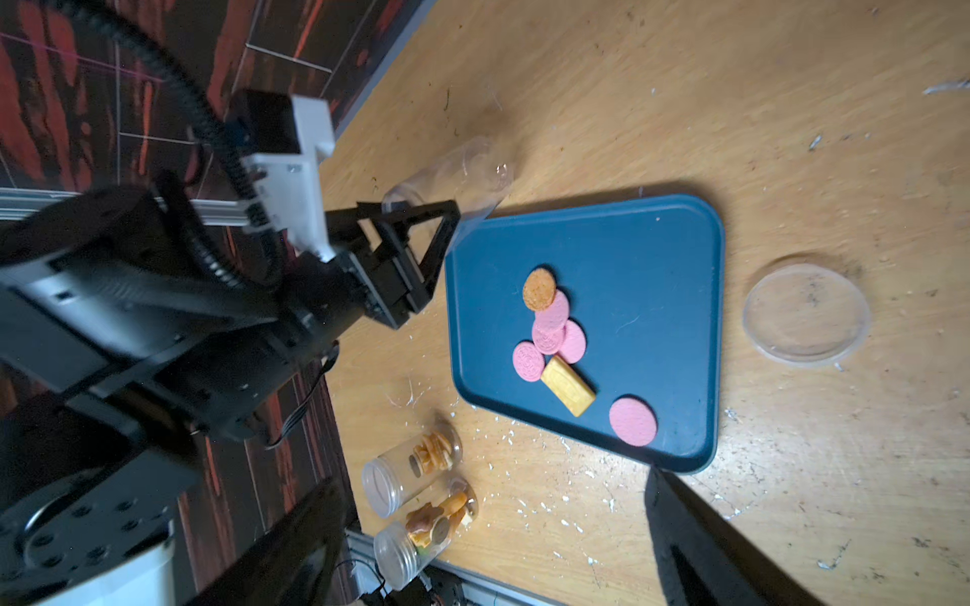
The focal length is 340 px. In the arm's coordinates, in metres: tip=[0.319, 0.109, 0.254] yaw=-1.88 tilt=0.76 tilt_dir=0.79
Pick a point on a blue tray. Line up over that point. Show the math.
Blue tray: at (656, 251)
Going straight down, the gripper lands at: (685, 332)
Error right in the picture ≈ -0.027 m
Error up in the picture ≈ 0.062 m
Picture right, in the arm's axes = (cos(yaw), sin(yaw)) = (cos(-1.88), sin(-1.88)) = (-0.304, -0.953)
Picture up, in the arm's axes = (-sin(yaw), cos(yaw)) = (0.953, -0.304)
Move = error right × picture right + error up × picture up = -0.027 × (-0.304, -0.953) + 0.062 × (0.953, -0.304) = (0.067, 0.007) m
Goal = tip + move = (0.319, 0.109) + (0.067, 0.007) = (0.386, 0.116) m
Distance to move = √(0.067² + 0.007²) = 0.067 m
Lined up already (within 0.02 m)? 0.067 ≥ 0.02, so no
